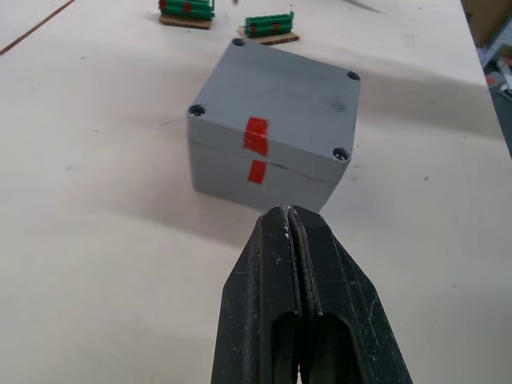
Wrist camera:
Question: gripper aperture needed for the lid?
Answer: Around 72 mm.

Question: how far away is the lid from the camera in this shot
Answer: Around 150 mm.

